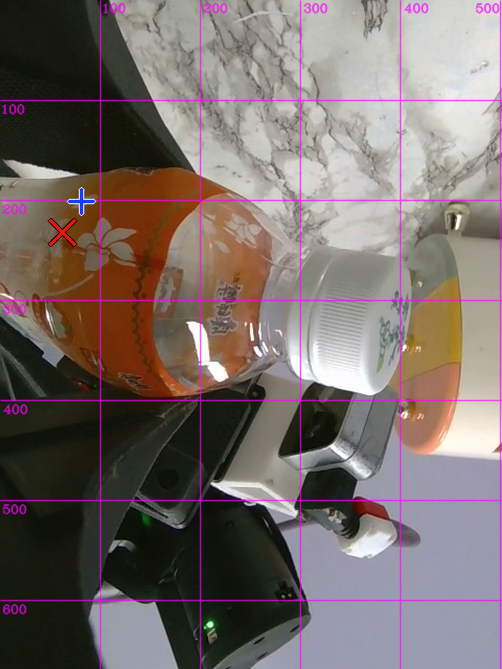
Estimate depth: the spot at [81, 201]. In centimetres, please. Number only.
10.8
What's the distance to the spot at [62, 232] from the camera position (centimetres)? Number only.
10.7
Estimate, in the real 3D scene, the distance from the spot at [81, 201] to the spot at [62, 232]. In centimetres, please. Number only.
0.9
